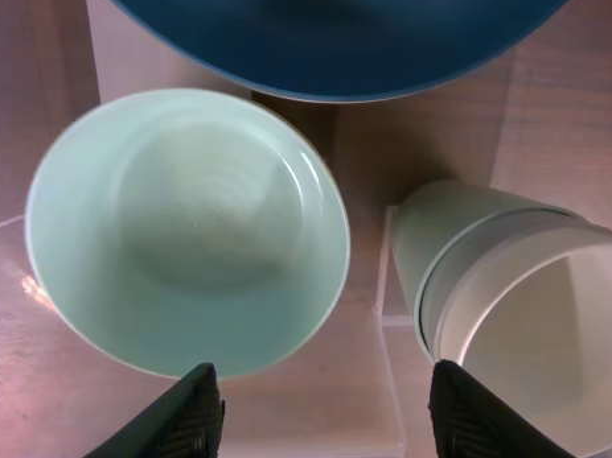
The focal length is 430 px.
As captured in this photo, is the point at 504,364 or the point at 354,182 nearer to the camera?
the point at 504,364

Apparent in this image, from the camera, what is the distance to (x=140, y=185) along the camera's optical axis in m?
0.23

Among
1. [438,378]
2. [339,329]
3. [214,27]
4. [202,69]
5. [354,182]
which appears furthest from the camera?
[339,329]

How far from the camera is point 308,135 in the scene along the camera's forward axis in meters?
0.23

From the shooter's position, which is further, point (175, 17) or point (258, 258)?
point (258, 258)

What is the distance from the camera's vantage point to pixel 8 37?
0.672 feet

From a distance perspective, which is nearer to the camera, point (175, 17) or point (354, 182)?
point (175, 17)

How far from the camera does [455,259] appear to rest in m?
0.14

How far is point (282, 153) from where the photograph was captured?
0.22 metres

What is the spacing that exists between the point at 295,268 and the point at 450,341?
4.72 inches

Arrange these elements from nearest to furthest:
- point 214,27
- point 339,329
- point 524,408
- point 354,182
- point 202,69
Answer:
point 524,408
point 214,27
point 202,69
point 354,182
point 339,329

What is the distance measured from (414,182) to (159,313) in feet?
0.49

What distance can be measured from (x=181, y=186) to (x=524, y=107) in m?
0.19

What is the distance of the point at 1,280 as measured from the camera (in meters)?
0.25

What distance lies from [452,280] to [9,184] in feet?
0.73

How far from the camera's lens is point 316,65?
16.3cm

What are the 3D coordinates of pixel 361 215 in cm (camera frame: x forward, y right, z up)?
(24.2, 3.2, 0.7)

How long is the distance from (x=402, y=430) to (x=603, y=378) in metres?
0.19

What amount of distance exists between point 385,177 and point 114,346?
15.6cm

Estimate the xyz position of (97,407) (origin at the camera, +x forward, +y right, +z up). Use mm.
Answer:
(279, -133, -114)

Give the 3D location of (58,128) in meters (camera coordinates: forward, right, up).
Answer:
(0.220, -0.122, 0.050)

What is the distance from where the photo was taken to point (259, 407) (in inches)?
11.22

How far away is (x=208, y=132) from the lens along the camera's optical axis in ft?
0.72
